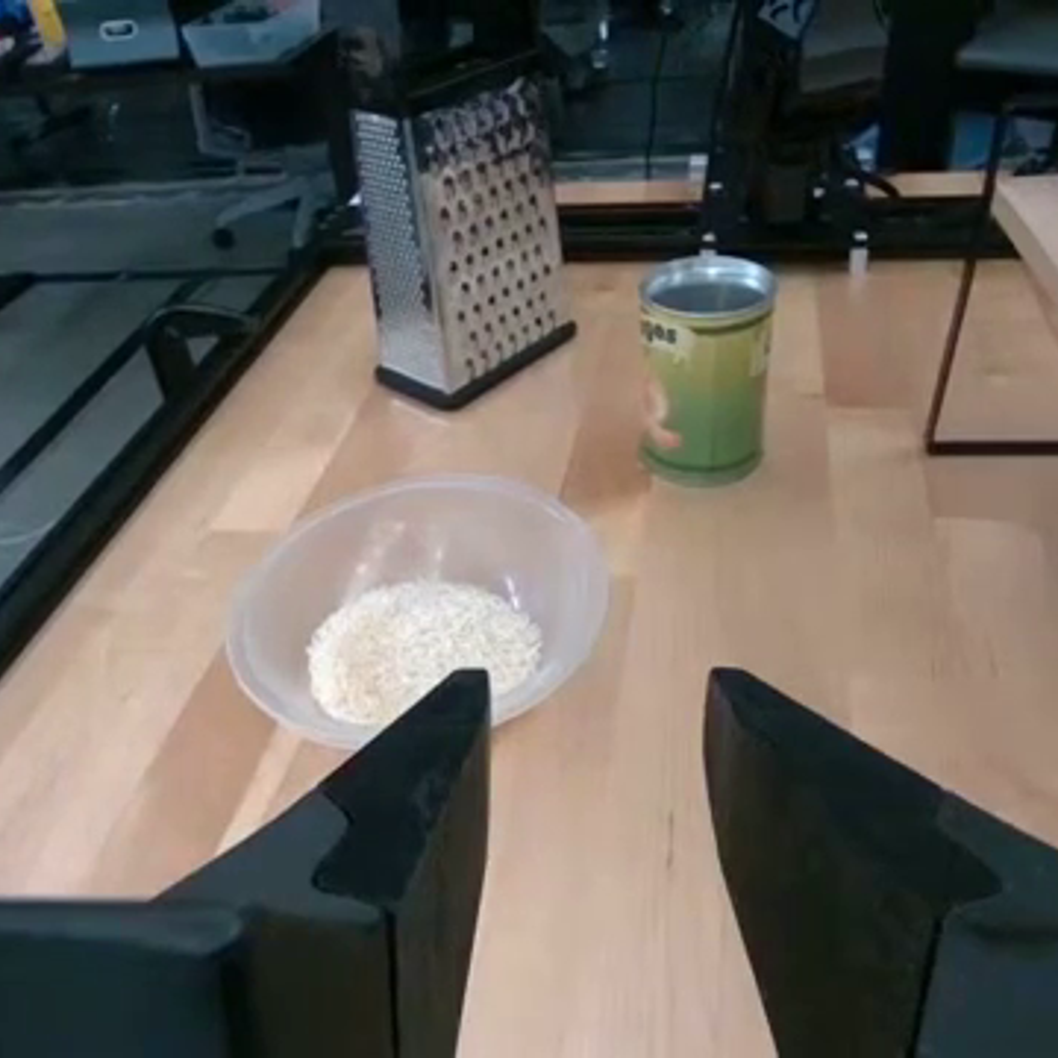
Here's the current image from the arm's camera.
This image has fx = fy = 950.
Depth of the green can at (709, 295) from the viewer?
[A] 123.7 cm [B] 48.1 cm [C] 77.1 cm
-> B
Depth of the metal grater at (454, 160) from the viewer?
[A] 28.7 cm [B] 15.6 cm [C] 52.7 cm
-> C
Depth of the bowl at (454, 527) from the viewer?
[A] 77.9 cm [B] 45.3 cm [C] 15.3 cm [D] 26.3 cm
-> B
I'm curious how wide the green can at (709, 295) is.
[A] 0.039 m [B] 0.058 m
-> B
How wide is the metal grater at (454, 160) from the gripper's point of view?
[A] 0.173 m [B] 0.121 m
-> B
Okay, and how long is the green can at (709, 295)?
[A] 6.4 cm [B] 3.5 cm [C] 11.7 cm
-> C
